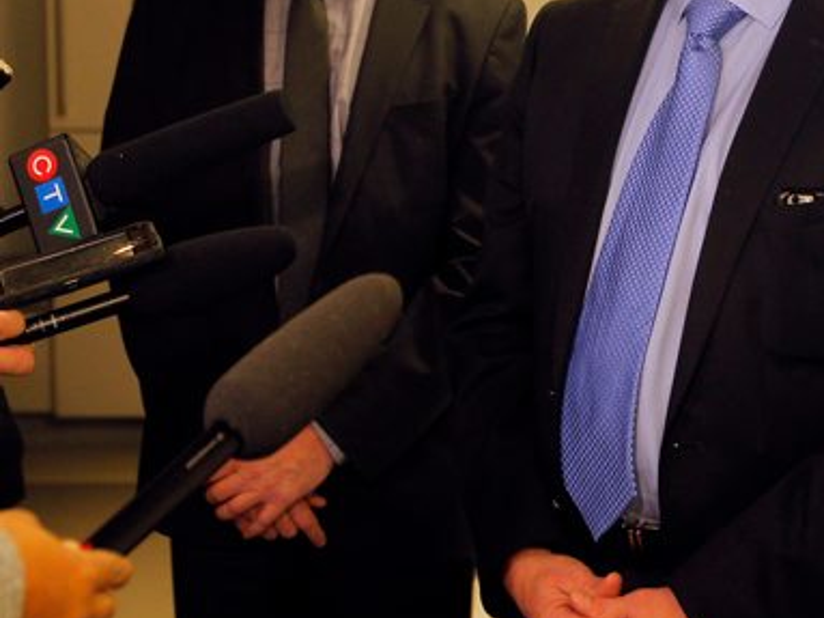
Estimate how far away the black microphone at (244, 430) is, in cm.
113.5
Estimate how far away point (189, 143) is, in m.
1.435
